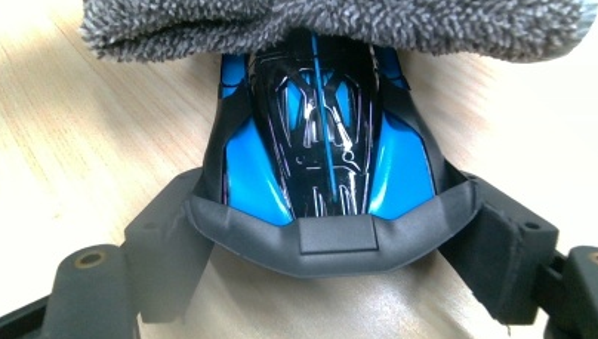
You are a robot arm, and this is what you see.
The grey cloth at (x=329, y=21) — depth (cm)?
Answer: 8.6 centimeters, roughly.
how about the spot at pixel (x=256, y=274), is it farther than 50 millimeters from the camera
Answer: yes
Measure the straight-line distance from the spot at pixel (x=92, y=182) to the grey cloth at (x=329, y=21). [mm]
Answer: 97 millimeters
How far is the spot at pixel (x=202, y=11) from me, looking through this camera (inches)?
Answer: About 3.4 inches from the camera.
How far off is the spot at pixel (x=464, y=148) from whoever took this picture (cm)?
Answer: Depth: 12.2 centimeters.
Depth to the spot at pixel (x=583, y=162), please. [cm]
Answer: Depth: 12.0 centimeters.
